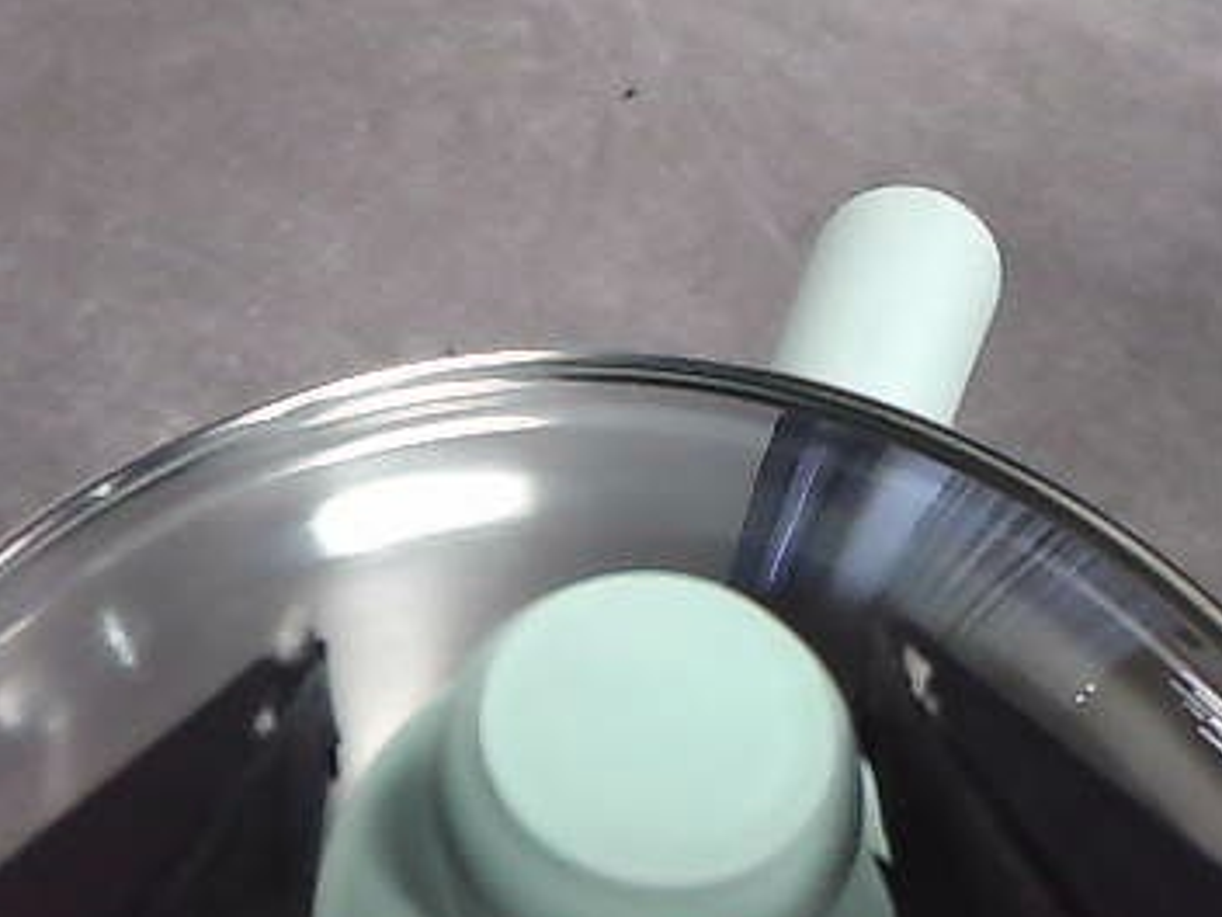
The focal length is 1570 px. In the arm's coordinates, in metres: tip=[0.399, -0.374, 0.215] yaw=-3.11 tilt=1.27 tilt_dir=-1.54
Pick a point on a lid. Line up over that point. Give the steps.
Lid: at (387, 508)
Going straight down, the gripper lands at: (614, 679)
Error right in the picture ~ -0.026 m
Error up in the picture ~ 0.049 m
Picture right, in the arm's axes = (cos(yaw), sin(yaw)) = (cos(-3.11), sin(-3.11)) = (-1.000, -0.032)
Picture up, in the arm's axes = (-sin(yaw), cos(yaw)) = (0.032, -1.000)
Move = error right * picture right + error up * picture up = -0.026 * (-1.000, -0.032) + 0.049 * (0.032, -1.000) = (0.028, -0.048) m
Goal = tip + move = (0.399, -0.374) + (0.028, -0.048) = (0.427, -0.422) m
Length of the move = sqrt(0.028**2 + (-0.048)**2) = 0.056 m
Lined up before the move (within 0.02 m)? 0.056 >= 0.02, so no
